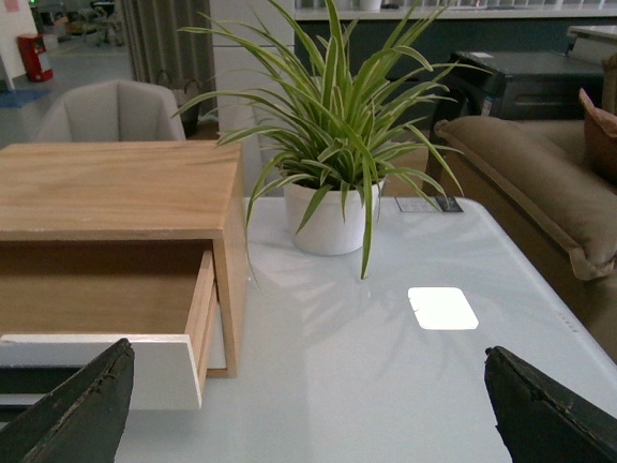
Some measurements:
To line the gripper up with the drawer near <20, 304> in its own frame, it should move 11.0 in to the left and 7.7 in down.
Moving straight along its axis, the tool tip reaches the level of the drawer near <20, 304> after 11.4 in.
